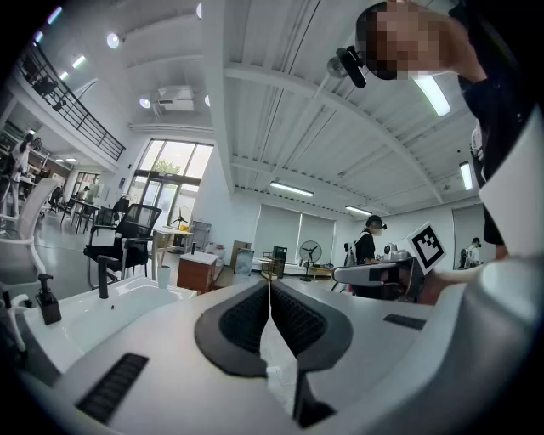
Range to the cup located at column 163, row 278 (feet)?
1.8 feet

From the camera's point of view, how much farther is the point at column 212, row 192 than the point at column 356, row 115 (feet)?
10.3 feet

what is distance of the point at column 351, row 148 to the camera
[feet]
5.9 feet

